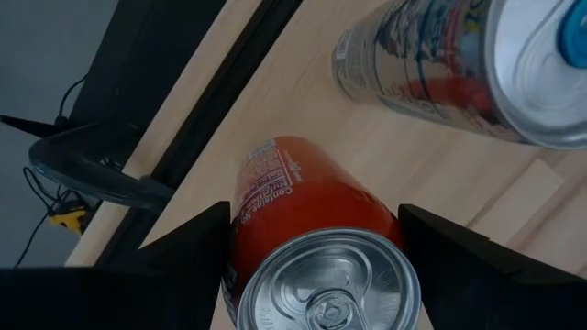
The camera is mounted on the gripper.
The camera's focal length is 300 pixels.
Prompt: Report the depth value at the spot at pixel (x=102, y=136).
Response: Looking through the camera, the spot at pixel (x=102, y=136) is about 9.8 inches away.

Prompt: How much distance separates the camera from the spot at pixel (x=230, y=121)?
Response: In this image, the depth of the spot at pixel (x=230, y=121) is roughly 7.5 inches.

Prompt: What's the spatial distance between the spot at pixel (x=415, y=84) and the spot at pixel (x=230, y=121)?
Response: The real-world distance between the spot at pixel (x=415, y=84) and the spot at pixel (x=230, y=121) is approximately 5.0 inches.

Prompt: If you measured from the camera, would the spot at pixel (x=565, y=113) or the spot at pixel (x=151, y=41) be closer?
Response: Of the spot at pixel (x=565, y=113) and the spot at pixel (x=151, y=41), the camera is closer to the spot at pixel (x=565, y=113).

Prompt: Give me the depth of the spot at pixel (x=397, y=225).
Response: Looking through the camera, the spot at pixel (x=397, y=225) is about 3.4 inches away.

Prompt: In this picture, how far from the camera is the spot at pixel (x=415, y=84)?
Response: Looking through the camera, the spot at pixel (x=415, y=84) is about 3.6 inches away.

